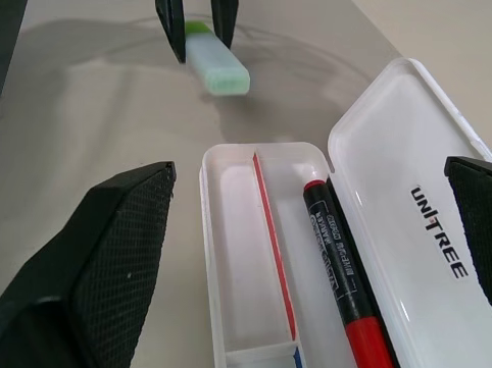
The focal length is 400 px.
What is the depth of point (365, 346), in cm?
19.0
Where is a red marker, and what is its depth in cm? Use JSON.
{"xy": [363, 332], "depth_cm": 19.4}
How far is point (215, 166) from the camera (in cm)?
28.5
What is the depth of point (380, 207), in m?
0.236
